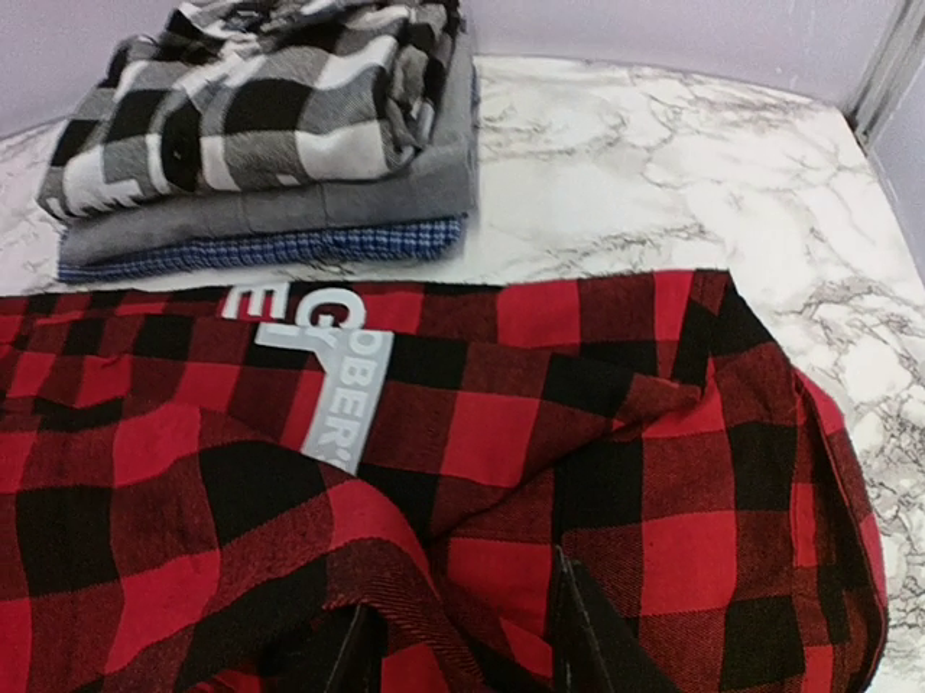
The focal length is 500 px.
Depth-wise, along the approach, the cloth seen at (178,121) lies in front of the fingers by 16.5 cm.
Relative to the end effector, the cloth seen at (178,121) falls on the left.
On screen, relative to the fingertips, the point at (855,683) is lower.
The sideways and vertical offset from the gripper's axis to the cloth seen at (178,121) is 13.1 cm to the left and 9.6 cm up.
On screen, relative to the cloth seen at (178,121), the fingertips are lower.
